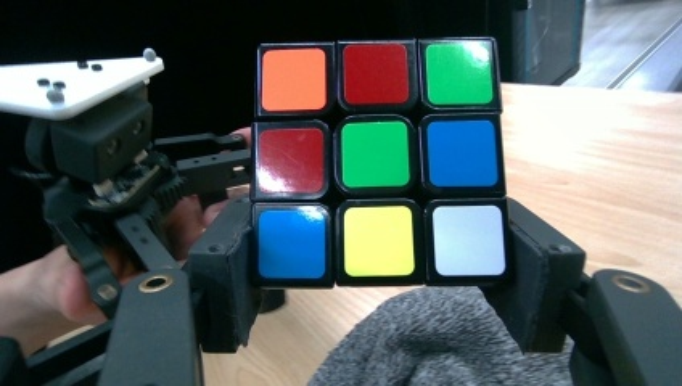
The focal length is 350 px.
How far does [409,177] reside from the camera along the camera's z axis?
0.265 ft

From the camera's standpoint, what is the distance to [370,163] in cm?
8.2

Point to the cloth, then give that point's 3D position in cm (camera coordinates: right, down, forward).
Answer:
[419,338], at (3.6, 6.6, 15.7)

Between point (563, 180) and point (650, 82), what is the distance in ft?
5.843

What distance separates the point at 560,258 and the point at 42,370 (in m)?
0.097

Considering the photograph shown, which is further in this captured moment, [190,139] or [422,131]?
[190,139]

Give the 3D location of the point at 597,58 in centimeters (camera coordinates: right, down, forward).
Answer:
(139.7, -72.8, 188.1)

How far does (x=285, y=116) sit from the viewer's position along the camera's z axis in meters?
0.084

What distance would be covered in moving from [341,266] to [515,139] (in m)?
0.353

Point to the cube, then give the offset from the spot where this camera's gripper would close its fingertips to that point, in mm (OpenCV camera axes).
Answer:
(378, 161), offset (0, -14, -31)

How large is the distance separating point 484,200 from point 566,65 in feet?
6.435

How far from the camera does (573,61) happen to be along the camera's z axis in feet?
5.392

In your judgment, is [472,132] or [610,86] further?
[610,86]

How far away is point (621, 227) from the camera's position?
0.797 ft

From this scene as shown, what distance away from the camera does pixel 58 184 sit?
0.167 meters

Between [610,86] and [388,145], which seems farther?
[610,86]

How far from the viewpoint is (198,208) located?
0.701 feet

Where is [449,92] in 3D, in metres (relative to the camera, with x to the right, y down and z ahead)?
(0.026, -0.024, 0.083)

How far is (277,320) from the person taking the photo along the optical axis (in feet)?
0.864
